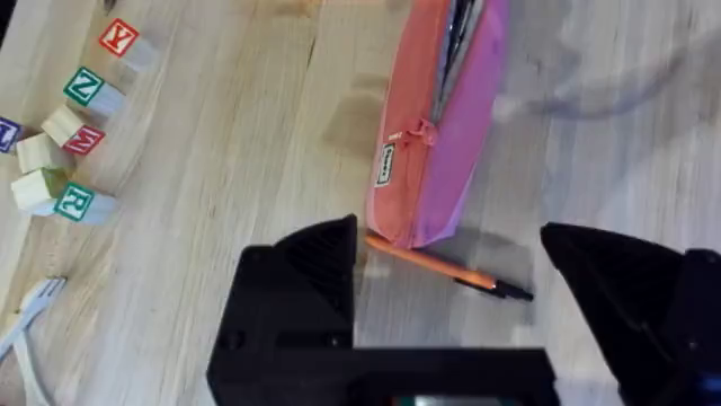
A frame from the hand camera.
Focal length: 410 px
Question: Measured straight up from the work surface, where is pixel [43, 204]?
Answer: 26 millimeters

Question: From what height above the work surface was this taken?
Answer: 361 millimeters

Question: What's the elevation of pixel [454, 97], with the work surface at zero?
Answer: 86 millimeters

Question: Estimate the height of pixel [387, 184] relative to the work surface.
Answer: 52 millimeters

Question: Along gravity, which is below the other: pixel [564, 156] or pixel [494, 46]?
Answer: Pixel [564, 156]

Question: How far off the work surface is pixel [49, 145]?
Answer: 27 millimeters

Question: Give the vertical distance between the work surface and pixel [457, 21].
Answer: 92 millimeters

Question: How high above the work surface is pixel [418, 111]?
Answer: 91 millimeters

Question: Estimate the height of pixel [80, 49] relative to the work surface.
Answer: 0 millimeters

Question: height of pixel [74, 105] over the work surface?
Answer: 17 millimeters

